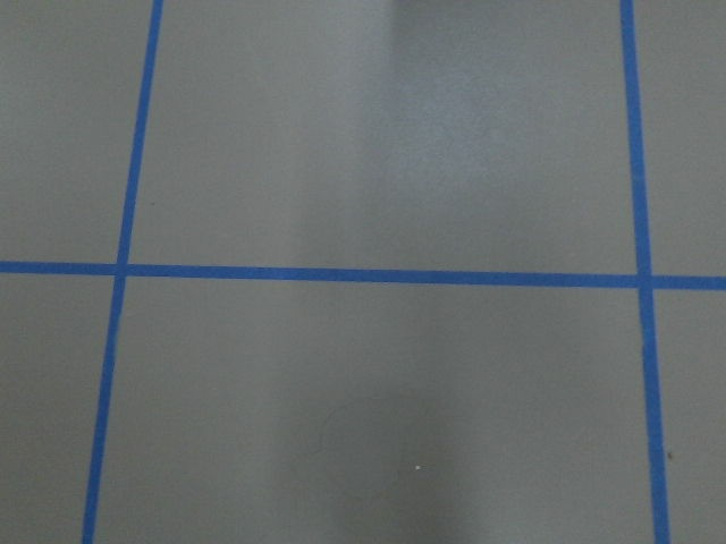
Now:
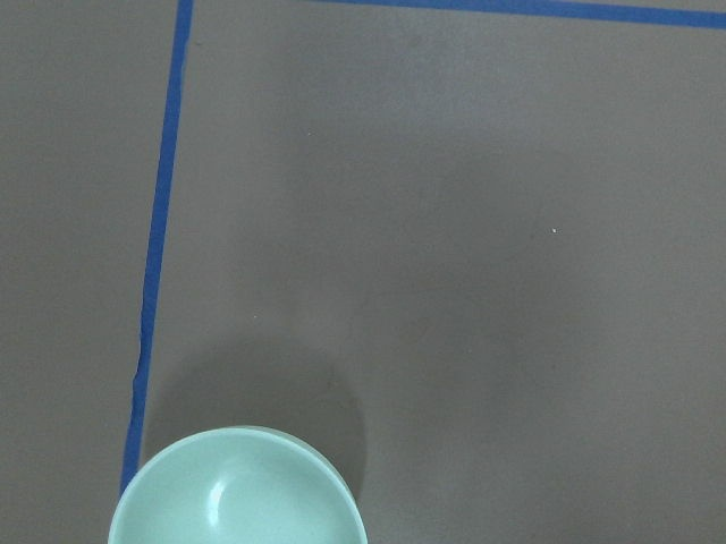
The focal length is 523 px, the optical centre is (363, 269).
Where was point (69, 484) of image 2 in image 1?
out of view
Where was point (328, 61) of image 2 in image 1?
[215, 329]
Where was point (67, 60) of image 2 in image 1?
[15, 332]
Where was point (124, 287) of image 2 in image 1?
[46, 526]
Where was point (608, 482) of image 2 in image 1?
out of view
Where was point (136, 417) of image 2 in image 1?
out of view
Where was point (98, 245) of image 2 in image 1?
[28, 488]
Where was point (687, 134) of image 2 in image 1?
[512, 384]
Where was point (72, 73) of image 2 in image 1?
[17, 343]
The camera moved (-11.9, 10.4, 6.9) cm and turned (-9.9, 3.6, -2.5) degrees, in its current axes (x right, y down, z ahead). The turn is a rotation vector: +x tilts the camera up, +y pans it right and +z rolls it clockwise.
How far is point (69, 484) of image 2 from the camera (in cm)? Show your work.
Same point in image 1: out of view, so can't triangulate
Depth ≈ 33.7 cm
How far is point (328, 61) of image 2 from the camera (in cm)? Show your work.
Same point in image 1: (215, 329)
Lens distortion: small
Without the rotation = (215, 329) rotated by (9.9, -3.6, 2.5) degrees = (179, 231)
Parallax in y = 231 - 61 = 170 px
Pixels from centre = 231 - 269 = -38 px
Depth = (focal length × move down - pixels from centre × move ahead) / parallax = (523 × 10.4 - (-38) × 6.9) / 170 = (5439.2 - (-262.2)) / 170 = 5701.4 / 170 = 33.5 cm
